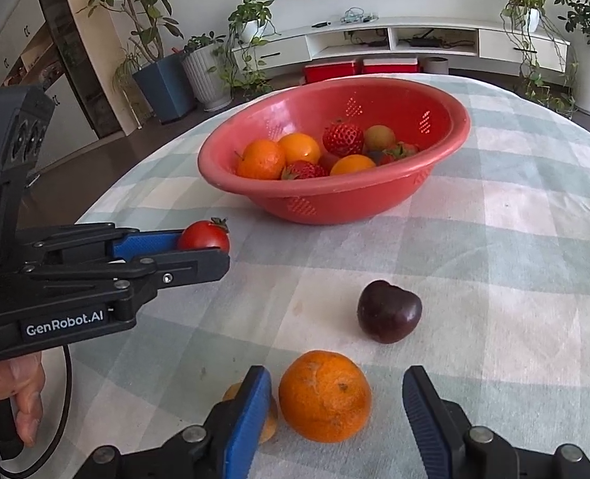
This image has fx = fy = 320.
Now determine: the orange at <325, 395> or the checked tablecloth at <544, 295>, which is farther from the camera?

The checked tablecloth

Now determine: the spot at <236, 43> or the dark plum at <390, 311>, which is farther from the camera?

The spot at <236, 43>

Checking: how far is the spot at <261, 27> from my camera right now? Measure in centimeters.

180 cm

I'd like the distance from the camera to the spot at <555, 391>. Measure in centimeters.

10 cm

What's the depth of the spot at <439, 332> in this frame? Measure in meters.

0.14 m

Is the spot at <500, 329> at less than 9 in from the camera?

Yep

